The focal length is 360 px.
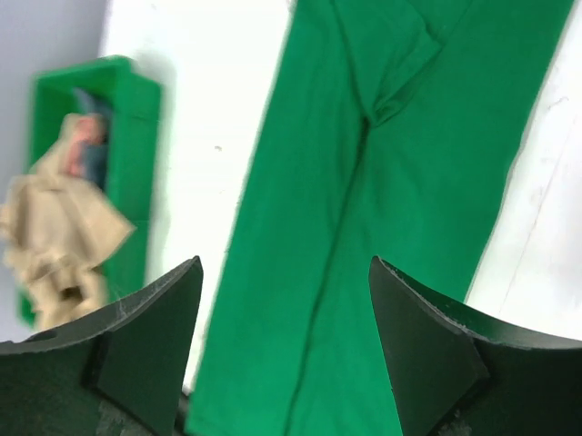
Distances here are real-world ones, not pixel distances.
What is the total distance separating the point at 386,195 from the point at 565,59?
0.14m

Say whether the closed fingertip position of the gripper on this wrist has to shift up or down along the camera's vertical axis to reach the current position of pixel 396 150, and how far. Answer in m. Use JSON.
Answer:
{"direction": "up", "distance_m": 0.074}

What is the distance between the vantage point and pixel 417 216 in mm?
264

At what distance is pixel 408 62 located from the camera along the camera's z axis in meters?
0.27

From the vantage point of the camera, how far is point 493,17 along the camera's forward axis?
0.24 metres

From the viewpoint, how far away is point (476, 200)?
243mm

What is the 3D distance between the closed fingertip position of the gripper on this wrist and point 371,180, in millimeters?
159

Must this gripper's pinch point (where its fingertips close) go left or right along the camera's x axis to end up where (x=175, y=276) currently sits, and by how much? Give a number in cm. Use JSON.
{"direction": "left", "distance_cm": 3.8}

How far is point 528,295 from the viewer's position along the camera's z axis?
22.8 centimetres

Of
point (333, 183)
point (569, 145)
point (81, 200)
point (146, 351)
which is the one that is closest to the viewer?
point (146, 351)

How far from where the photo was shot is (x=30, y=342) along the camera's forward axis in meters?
0.07

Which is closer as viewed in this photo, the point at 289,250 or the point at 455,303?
the point at 455,303

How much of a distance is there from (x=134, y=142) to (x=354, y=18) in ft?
0.90

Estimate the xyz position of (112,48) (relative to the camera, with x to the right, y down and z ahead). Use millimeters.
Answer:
(-260, -251, 517)

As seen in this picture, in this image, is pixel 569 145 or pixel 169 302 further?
pixel 569 145

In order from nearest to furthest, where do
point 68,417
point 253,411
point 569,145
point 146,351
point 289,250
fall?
1. point 68,417
2. point 146,351
3. point 569,145
4. point 289,250
5. point 253,411

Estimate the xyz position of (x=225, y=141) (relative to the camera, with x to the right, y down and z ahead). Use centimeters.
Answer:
(-6.8, -8.4, 38.3)

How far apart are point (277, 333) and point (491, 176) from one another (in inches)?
8.79

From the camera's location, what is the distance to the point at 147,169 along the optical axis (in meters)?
0.44

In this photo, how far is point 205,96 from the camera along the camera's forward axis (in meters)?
0.40

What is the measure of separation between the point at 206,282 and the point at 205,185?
4.25 inches

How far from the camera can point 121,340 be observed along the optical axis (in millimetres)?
79

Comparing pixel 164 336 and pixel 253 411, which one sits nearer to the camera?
pixel 164 336

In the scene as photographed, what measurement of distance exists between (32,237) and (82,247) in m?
0.09

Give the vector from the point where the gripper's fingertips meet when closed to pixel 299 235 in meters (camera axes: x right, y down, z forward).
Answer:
(0.011, -0.006, 0.174)

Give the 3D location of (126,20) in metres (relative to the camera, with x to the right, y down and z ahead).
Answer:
(-0.229, -0.281, 0.497)

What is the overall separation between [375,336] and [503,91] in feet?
0.65
